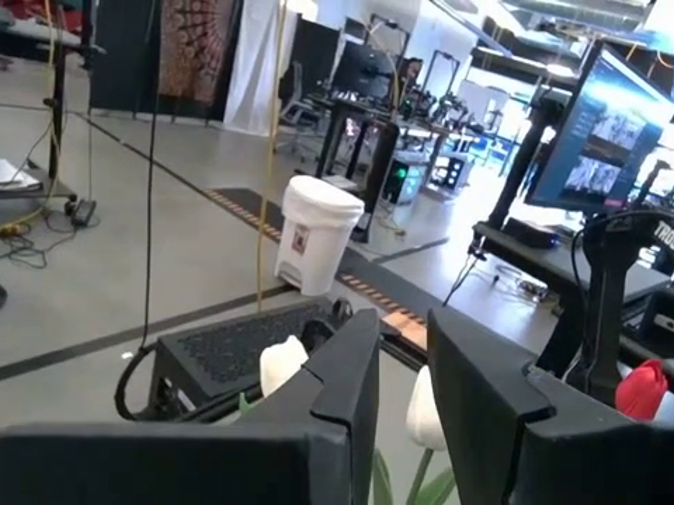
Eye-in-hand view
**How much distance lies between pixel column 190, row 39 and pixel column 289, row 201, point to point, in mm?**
3192 millimetres

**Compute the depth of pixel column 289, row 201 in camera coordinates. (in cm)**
250.6 centimetres

